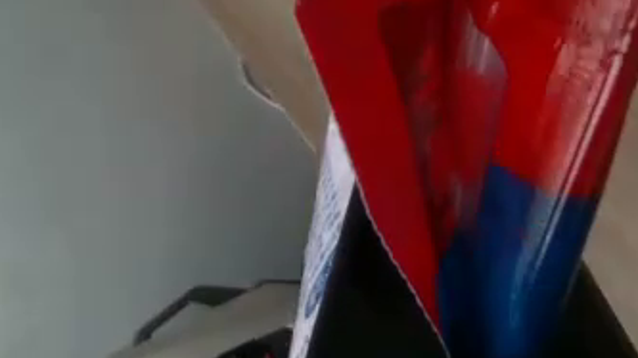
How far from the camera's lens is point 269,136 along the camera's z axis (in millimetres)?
1392

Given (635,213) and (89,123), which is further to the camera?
(89,123)

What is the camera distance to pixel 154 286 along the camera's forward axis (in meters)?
1.350

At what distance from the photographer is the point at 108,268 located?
1401 millimetres

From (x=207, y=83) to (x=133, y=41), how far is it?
0.908 ft

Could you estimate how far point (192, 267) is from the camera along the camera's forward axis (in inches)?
52.73

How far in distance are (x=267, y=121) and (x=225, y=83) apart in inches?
6.41

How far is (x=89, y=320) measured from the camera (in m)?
1.369

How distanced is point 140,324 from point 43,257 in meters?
0.310

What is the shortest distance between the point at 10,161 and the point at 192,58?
0.509 metres

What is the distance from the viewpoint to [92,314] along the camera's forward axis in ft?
4.500

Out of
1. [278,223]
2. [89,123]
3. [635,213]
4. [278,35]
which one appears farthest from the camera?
[89,123]

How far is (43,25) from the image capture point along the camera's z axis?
5.749 feet

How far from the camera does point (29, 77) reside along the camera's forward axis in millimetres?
1689

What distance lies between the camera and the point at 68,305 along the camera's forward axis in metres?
1.399

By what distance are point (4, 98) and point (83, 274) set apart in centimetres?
58.1

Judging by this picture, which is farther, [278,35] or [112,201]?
[112,201]

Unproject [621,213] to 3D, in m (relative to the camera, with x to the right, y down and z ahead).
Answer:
(0.194, 0.022, 0.390)

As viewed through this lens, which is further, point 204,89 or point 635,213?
point 204,89

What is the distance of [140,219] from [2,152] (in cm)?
46.3

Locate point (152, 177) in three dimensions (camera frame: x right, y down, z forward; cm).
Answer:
(-37.0, -0.7, 145.5)

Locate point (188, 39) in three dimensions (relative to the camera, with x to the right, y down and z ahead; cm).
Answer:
(-32.0, -35.0, 157.9)

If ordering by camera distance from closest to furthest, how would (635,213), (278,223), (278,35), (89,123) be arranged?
1. (635,213)
2. (278,35)
3. (278,223)
4. (89,123)
